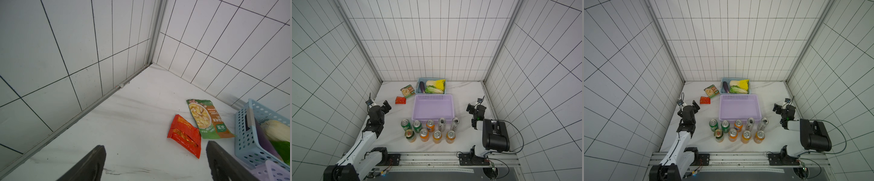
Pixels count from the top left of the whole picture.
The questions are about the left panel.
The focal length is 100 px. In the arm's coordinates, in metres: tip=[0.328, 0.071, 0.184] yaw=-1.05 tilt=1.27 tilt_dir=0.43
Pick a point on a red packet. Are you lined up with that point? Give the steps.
Red packet: at (185, 136)
Going straight down, the gripper lands at: (126, 176)
Error right in the image ≈ 0.143 m
Error up in the image ≈ 0.083 m
Image right, in the arm's axes = (cos(yaw), sin(yaw)) = (cos(-1.05), sin(-1.05)) = (0.498, -0.867)
Image up, in the arm's axes = (-sin(yaw), cos(yaw)) = (0.867, 0.498)
Move = error right × image right + error up × image up = 0.143 × (0.498, -0.867) + 0.083 × (0.867, 0.498) = (0.143, -0.083) m
Target = tip + move = (0.328, 0.071) + (0.143, -0.083) = (0.471, -0.012) m
Length of the move = √(0.143² + (-0.083)²) = 0.165 m
Lined up (within 0.02 m)? 0.165 ≥ 0.02, so no
